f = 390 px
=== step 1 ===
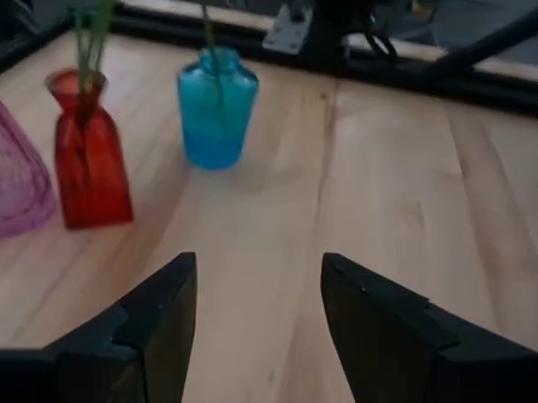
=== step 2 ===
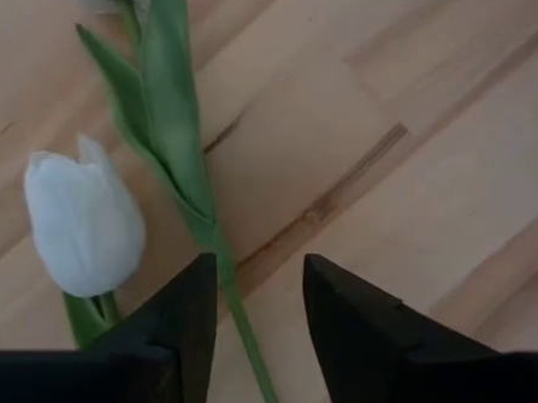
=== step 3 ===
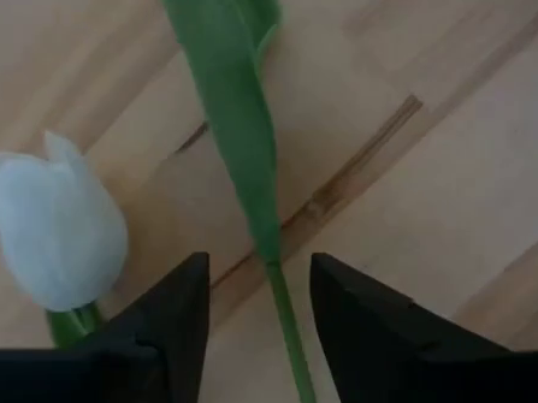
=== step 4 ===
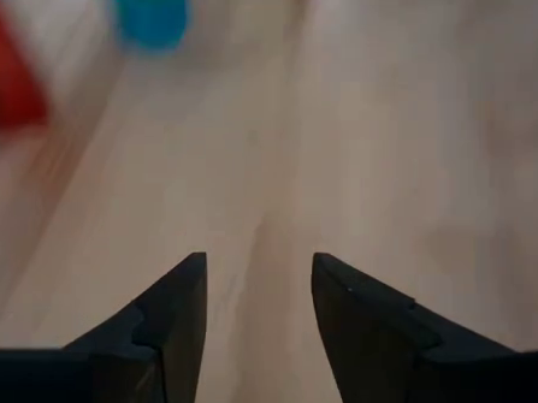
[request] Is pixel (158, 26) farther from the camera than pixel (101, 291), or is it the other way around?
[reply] pixel (158, 26)
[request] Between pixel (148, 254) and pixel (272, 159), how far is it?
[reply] 0.096m
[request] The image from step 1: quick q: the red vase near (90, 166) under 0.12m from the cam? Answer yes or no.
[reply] no
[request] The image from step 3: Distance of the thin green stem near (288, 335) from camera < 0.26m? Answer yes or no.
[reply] yes
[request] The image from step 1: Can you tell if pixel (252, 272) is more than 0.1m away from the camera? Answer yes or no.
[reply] yes
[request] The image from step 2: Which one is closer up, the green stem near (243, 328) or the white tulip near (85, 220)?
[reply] the white tulip
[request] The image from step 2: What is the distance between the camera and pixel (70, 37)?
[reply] 0.131m
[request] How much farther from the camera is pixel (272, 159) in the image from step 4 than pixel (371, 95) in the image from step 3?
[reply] 0.130m
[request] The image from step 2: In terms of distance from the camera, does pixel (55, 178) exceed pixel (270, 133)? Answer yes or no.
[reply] no
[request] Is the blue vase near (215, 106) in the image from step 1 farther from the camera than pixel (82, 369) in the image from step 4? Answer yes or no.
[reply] yes
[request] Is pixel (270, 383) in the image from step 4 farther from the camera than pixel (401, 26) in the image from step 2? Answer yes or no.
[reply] yes
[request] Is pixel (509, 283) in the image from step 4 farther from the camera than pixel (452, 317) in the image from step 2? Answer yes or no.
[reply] yes
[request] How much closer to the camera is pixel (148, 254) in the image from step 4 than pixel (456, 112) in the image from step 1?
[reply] 0.303m
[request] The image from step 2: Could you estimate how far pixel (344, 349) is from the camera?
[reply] 0.079m
